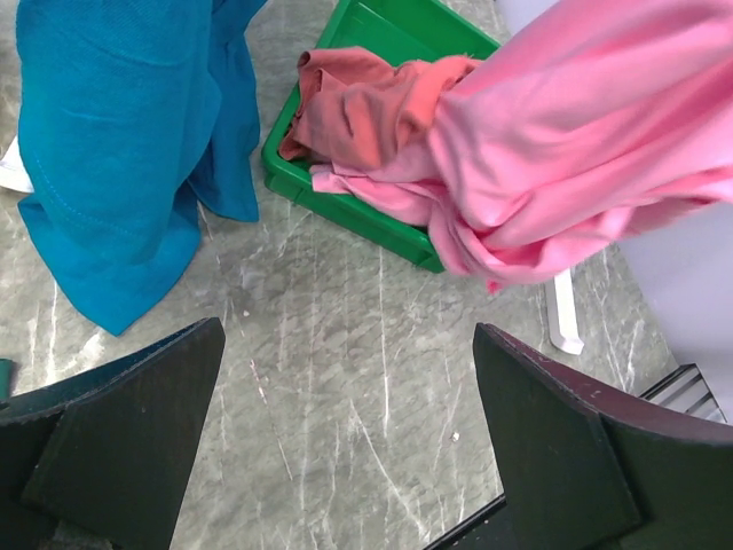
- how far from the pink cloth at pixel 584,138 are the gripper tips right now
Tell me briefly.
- My estimate: 8.0 in.
